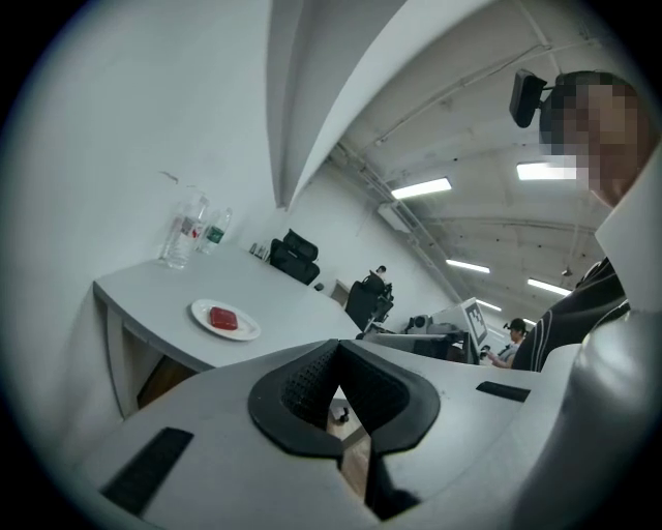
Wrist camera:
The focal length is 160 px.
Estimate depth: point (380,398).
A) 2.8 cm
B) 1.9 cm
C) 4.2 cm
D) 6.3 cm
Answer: D
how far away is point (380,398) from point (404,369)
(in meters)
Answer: 0.020 m.
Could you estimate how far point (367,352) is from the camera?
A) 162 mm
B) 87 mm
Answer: B
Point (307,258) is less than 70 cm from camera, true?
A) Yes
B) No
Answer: B
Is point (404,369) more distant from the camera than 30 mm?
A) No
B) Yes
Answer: B
